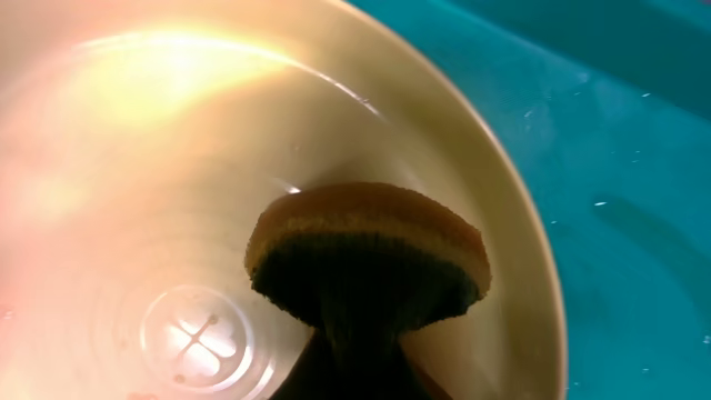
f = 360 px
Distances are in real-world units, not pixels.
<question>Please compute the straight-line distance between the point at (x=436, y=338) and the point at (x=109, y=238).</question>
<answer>Around 9.3 cm.</answer>
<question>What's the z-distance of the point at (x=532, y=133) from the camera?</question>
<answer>Around 9.6 cm.</answer>
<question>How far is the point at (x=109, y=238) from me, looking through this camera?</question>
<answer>Around 9.7 cm.</answer>
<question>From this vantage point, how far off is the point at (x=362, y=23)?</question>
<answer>Around 8.7 cm.</answer>
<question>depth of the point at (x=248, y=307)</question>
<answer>Around 9.9 cm.</answer>
